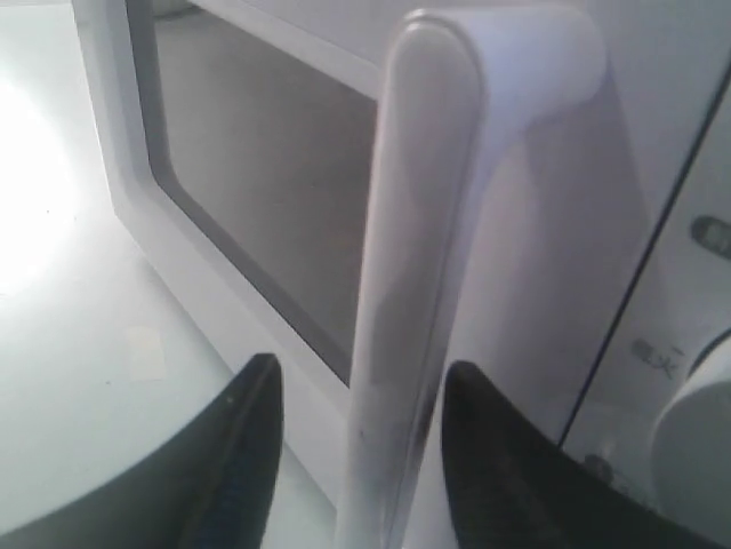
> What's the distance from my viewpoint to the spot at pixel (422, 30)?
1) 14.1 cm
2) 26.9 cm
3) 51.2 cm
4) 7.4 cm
4
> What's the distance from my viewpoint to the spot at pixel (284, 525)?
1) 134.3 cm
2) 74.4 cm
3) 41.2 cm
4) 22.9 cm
4
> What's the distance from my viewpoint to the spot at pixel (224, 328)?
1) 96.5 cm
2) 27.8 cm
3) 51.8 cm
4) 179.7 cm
2
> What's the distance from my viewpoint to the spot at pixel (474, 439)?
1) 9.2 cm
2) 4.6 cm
1
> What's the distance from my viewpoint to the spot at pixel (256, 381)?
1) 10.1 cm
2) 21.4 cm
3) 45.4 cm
1
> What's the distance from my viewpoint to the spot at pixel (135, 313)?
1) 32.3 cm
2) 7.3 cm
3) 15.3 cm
1
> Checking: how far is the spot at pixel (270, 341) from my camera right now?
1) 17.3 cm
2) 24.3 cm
2
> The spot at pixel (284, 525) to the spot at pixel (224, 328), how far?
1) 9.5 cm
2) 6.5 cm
1
